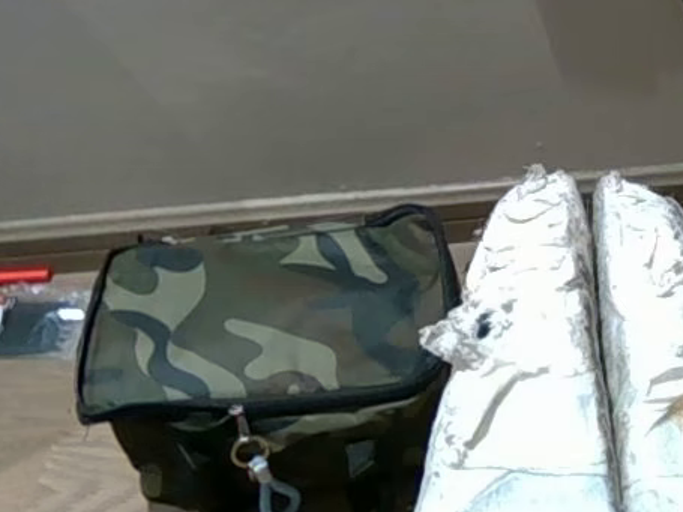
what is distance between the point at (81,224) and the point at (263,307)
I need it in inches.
roughly 15.4 in
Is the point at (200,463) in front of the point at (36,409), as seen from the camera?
yes
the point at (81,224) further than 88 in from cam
no
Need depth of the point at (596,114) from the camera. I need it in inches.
roughly 38.2 in
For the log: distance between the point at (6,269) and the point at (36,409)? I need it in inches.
roughly 8.7 in
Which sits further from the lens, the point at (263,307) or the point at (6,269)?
the point at (6,269)
